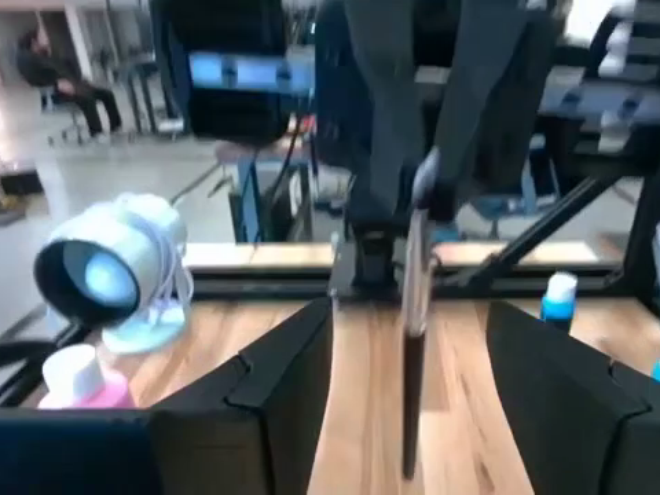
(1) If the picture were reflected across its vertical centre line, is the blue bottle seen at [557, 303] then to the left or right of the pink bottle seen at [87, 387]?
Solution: left
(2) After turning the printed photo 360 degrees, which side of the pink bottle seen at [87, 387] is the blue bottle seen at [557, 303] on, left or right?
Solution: right
